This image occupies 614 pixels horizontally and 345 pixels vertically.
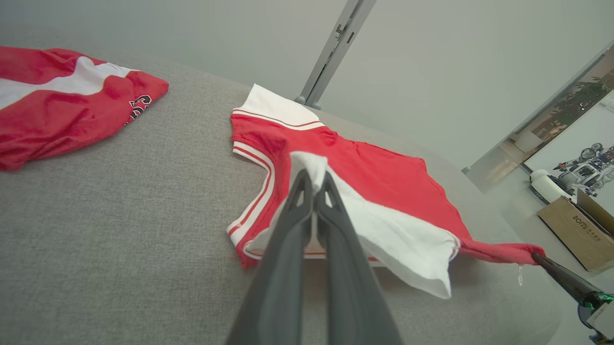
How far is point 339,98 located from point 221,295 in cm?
80.6

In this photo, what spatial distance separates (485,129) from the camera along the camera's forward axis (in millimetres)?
1102

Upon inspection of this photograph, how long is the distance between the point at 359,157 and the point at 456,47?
0.707 meters

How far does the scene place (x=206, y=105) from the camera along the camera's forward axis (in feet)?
1.091

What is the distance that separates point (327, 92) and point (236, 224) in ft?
2.387

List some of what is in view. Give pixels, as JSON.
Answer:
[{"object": "cardboard box", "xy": [575, 230]}]

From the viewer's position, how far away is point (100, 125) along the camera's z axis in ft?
0.689

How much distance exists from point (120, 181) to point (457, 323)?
41.0 centimetres

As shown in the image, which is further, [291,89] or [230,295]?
[291,89]

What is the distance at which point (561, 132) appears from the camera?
3.120 metres

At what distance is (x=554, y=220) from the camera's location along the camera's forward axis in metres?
1.957

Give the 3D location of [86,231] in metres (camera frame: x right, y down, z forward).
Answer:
(-0.163, 0.049, 0.167)

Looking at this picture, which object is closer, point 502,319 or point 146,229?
point 146,229

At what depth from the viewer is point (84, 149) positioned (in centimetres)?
20.6

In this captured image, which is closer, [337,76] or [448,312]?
[448,312]

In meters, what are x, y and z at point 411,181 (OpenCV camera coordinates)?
(0.200, 0.031, 0.444)

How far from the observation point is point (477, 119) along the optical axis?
1.047m

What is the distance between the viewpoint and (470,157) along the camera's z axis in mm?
1234
